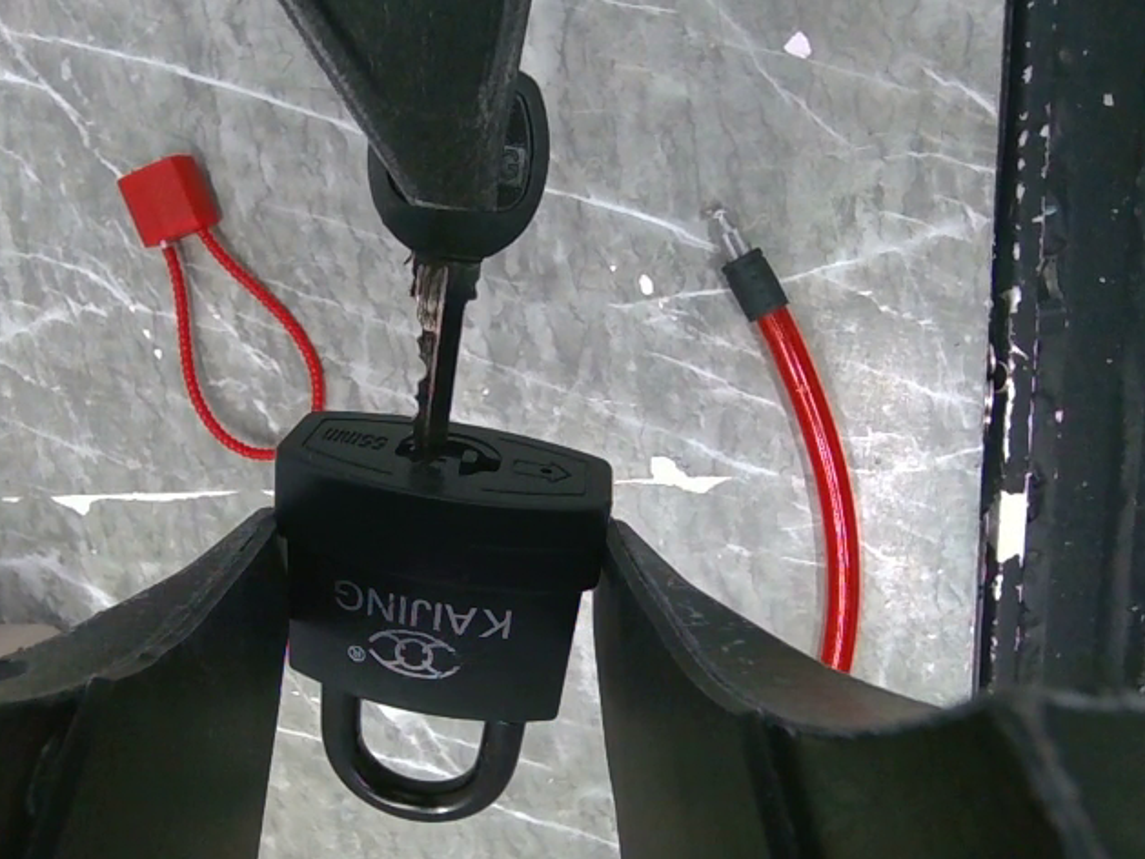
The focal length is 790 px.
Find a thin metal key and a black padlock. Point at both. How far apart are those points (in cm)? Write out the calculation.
Thin metal key: pixel (439, 277), depth ≈ 12.2 cm
Black padlock: pixel (445, 550), depth ≈ 12.7 cm
Difference in the image plane ≈ 4.3 cm
Depth difference = 12.7 − 12.2 = 0.5 cm
Distance = √(difference in the image plane² + depth difference²) = √(4.3² + 0.5²) = 4.3 cm
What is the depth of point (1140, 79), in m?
0.28
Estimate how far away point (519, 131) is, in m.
0.11
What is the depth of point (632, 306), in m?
0.33
